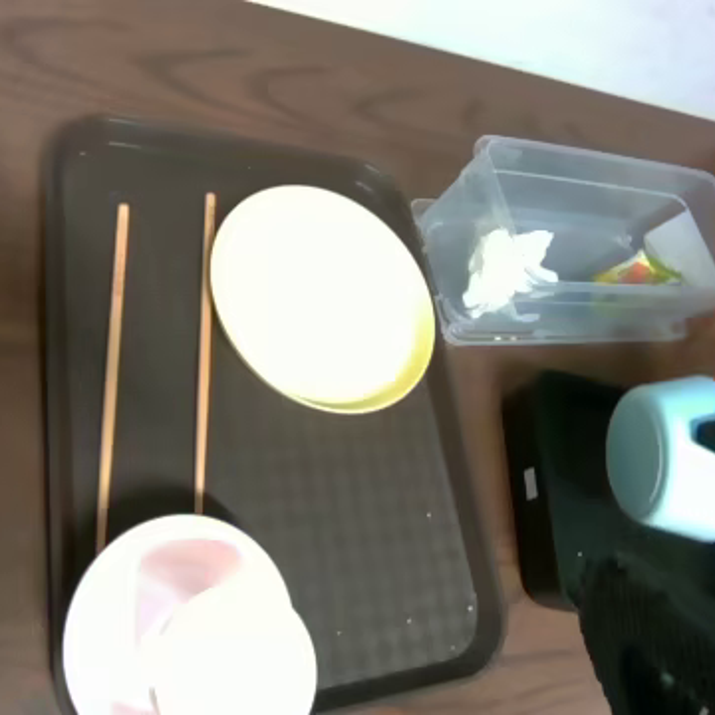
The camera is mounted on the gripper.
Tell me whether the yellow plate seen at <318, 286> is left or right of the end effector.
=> I'd say right.
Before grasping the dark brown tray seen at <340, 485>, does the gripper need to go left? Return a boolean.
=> False
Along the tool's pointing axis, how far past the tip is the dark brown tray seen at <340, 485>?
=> Close to 290 millimetres.
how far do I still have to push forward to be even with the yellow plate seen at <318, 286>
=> Estimated 397 millimetres.
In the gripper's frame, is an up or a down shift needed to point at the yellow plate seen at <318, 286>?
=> In gripper coordinates, pointing straight at the yellow plate seen at <318, 286> requires the gripper to move down.
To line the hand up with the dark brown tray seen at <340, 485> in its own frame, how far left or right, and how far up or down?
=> It's 46 millimetres to the right and 201 millimetres down.
